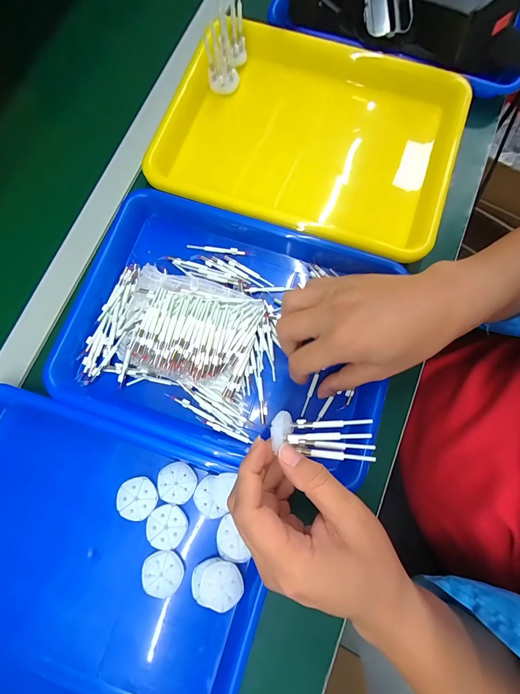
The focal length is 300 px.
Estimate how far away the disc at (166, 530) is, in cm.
29.2
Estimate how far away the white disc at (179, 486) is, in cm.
30.2
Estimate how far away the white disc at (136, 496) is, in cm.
29.7
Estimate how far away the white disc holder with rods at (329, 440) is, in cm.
24.2
